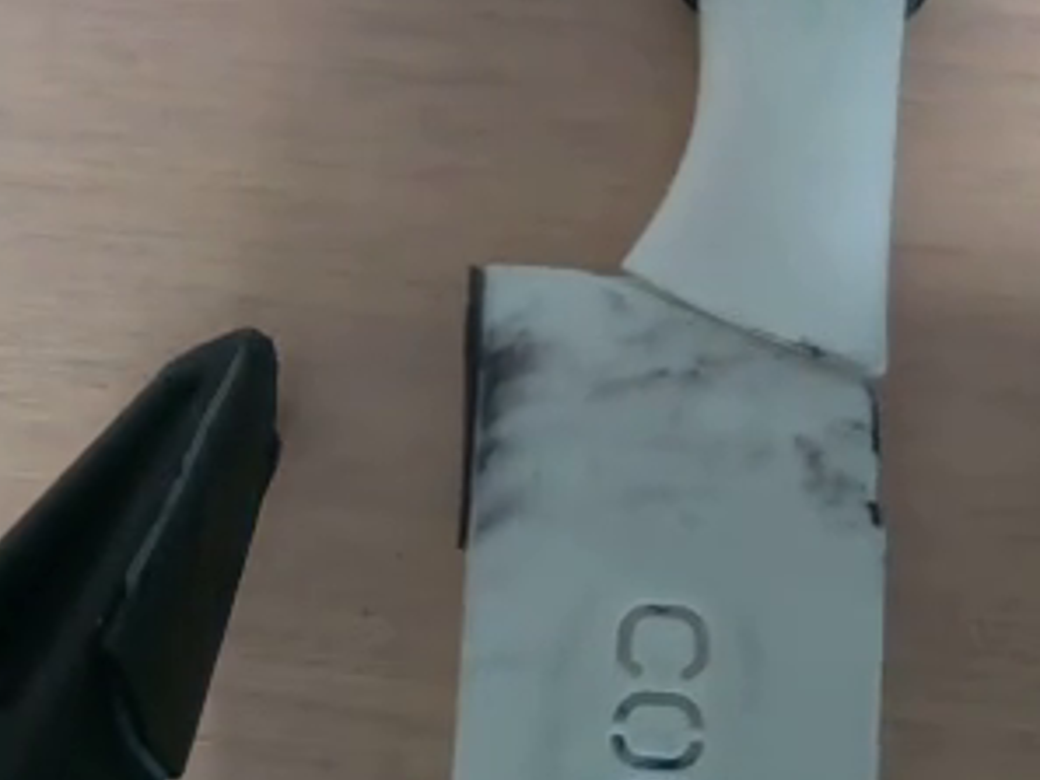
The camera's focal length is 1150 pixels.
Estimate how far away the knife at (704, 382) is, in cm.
11.7
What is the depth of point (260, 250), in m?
0.14
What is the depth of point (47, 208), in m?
0.14
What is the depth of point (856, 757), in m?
0.11
